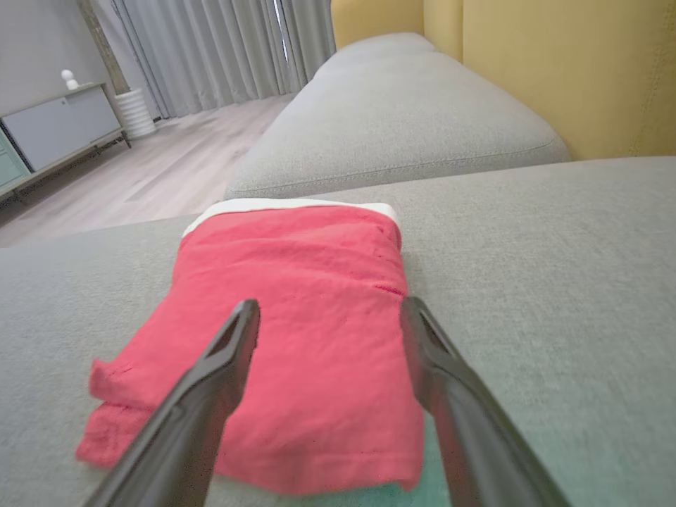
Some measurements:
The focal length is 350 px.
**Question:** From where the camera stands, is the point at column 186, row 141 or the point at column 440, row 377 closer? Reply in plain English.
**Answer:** The nearer one is the point at column 440, row 377.

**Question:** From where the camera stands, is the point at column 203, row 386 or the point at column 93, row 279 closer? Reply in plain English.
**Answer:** The nearer one is the point at column 203, row 386.

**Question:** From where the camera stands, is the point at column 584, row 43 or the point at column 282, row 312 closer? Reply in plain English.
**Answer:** The nearer one is the point at column 282, row 312.

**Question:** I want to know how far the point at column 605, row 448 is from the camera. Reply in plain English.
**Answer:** It's roughly 0.127 m from the lens.

